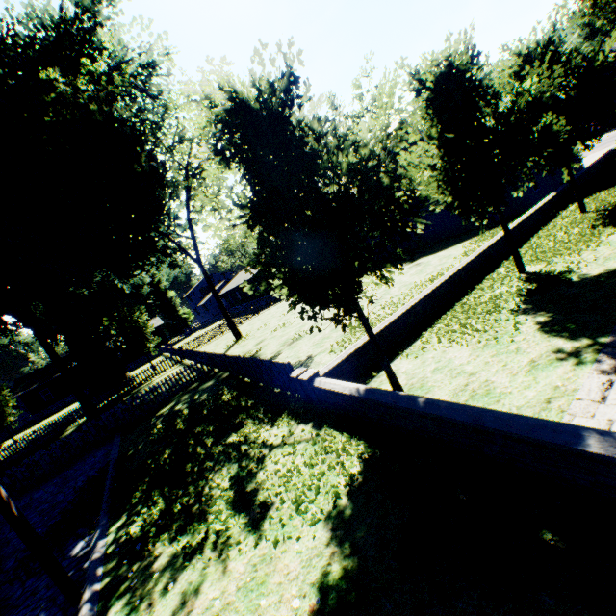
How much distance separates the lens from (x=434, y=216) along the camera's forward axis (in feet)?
82.3

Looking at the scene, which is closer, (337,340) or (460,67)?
(460,67)

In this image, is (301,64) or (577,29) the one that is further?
(577,29)

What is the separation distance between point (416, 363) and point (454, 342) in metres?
1.21

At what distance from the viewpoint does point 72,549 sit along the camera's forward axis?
25.1 feet

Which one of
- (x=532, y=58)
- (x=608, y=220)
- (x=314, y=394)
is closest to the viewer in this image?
(x=314, y=394)

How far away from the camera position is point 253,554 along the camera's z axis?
494 centimetres

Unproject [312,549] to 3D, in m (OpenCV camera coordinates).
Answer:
(0.06, 3.55, 4.54)

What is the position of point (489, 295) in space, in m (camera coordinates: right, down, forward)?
(5.77, -0.38, 9.79)

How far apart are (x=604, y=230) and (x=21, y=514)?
17441 mm

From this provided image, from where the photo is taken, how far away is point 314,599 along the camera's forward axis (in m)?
3.88

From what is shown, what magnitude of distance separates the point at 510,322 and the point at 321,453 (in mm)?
5762

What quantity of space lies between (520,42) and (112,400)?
3524 centimetres

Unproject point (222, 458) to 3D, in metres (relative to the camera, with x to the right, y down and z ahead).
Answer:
(-2.31, 4.08, 8.34)

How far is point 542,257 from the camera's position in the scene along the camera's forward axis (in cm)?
1090

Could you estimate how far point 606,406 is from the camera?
175 inches

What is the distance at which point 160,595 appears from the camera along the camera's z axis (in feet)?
16.6

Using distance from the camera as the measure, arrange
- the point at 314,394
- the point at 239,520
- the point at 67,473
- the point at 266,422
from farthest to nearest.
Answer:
the point at 67,473
the point at 266,422
the point at 314,394
the point at 239,520

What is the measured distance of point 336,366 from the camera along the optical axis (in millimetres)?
8695

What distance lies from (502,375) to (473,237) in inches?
666

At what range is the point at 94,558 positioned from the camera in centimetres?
671

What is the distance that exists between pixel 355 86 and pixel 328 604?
47.6 meters

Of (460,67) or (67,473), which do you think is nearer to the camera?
(460,67)
